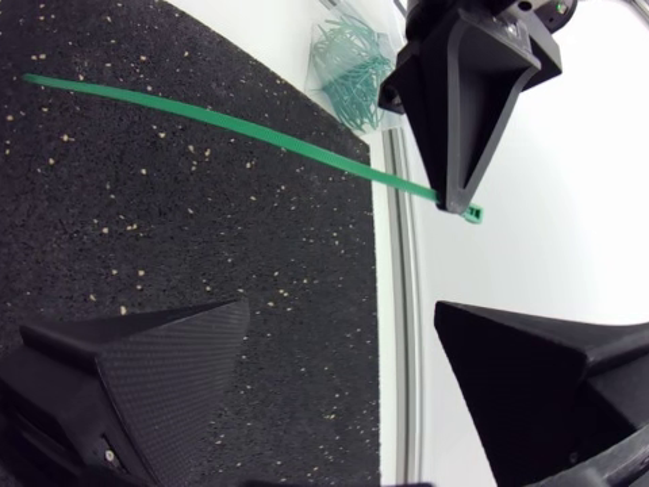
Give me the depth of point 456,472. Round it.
around 41 centimeters
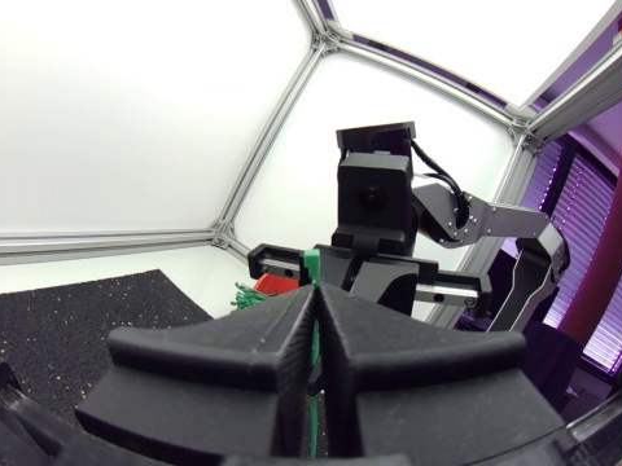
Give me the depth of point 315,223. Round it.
around 88 centimeters
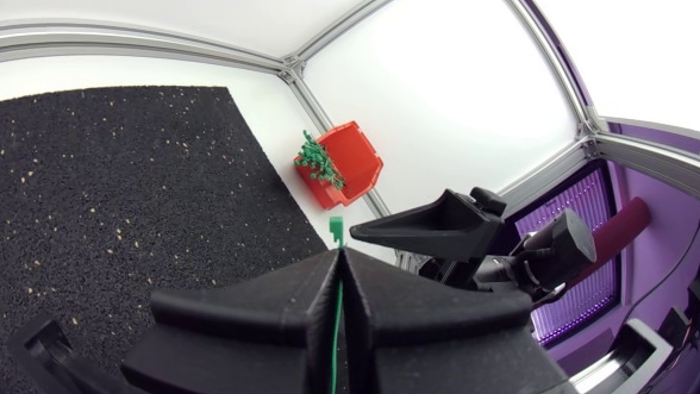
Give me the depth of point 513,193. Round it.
around 72 centimeters
